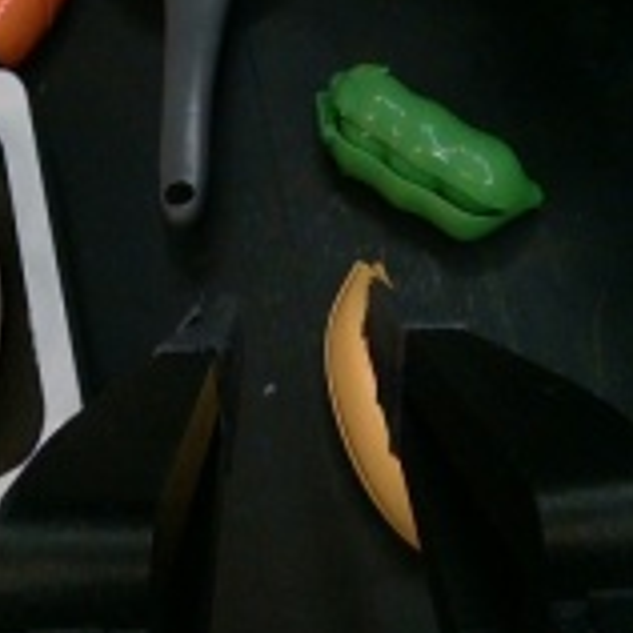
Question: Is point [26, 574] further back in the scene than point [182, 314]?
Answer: No

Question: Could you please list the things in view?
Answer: Pea pod, curved yellow-orange object, grey handle, white-edged item, orange object, gripper fingers

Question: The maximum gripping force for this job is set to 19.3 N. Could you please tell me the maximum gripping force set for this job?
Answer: The maximum gripping force is set to 19.3 N.

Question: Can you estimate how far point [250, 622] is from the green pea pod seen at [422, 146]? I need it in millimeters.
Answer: 147 mm

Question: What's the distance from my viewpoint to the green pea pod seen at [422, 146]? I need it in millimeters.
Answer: 238 mm

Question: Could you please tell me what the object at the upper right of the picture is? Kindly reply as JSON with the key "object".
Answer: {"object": "green toy pea pod"}

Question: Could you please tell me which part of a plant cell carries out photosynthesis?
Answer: Photosynthesis takes place in the chloroplasts.

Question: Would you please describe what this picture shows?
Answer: Two black gripper fingers reach over a dark surface that holds a green toy pea pod, a curved yellow-orange object, a grey handle with a hole in its end, and part of a white-edged item at the left.

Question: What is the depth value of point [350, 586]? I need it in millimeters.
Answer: 234 mm

